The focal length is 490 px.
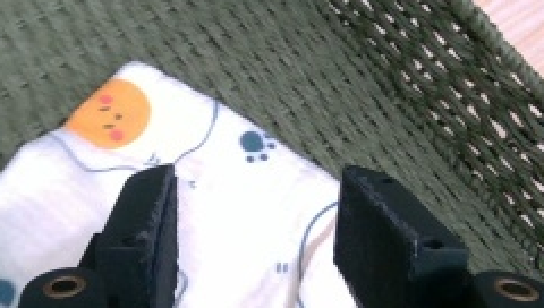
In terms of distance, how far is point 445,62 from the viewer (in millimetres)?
219

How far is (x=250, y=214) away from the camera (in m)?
0.202

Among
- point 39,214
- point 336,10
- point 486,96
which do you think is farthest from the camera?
point 336,10

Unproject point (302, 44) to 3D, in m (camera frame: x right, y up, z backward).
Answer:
(0.014, 0.055, -0.255)

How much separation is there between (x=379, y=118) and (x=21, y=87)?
0.171m

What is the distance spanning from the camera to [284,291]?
7.49 inches

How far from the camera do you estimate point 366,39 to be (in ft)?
0.832

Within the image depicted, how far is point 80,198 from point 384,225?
0.128 m

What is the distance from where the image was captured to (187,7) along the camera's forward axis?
249 mm

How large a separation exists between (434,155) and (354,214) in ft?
0.540

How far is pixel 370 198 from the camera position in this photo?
92mm

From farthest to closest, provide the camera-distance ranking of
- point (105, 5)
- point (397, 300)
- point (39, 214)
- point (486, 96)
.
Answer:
1. point (105, 5)
2. point (486, 96)
3. point (39, 214)
4. point (397, 300)

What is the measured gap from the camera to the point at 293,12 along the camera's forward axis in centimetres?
26.0

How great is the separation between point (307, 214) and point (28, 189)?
0.365ft

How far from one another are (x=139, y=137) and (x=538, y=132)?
0.513 ft

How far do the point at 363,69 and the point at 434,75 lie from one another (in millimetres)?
40

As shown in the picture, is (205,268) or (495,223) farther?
(495,223)

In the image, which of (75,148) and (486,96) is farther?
(486,96)

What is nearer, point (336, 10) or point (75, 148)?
point (75, 148)

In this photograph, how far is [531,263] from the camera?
0.242 m

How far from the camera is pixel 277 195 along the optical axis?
0.209 m

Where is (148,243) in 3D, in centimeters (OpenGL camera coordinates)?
(-1.9, -1.4, -7.4)

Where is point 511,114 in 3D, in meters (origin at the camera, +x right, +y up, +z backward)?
(0.094, 0.015, -0.207)
